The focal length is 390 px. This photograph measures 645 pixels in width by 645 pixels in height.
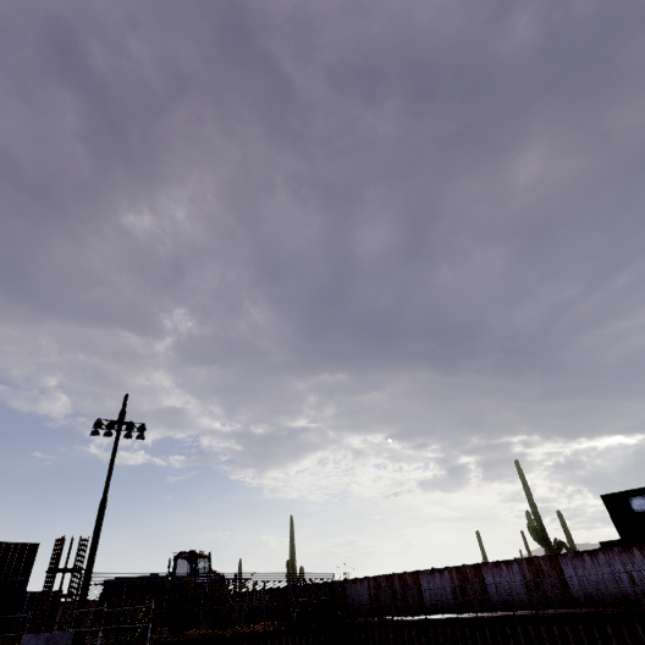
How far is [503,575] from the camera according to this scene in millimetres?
20947

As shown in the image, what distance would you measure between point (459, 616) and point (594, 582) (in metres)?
7.11

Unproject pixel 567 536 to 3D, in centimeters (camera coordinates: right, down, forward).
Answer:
(1657, 1472, 2745)

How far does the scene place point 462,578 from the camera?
874 inches

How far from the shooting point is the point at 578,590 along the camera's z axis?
17117 millimetres

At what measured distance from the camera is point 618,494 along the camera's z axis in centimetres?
2310

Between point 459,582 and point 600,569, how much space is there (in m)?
7.04

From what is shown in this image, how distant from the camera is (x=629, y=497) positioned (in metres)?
22.7

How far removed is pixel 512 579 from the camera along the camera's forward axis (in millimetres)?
20637

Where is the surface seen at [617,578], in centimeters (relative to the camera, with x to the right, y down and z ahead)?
(1312, 1152, 1810)

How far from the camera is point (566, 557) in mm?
19571

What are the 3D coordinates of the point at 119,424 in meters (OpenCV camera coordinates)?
(-11.08, 5.55, 20.35)

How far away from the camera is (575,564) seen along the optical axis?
19.2 m

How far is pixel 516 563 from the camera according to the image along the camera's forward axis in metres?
20.8
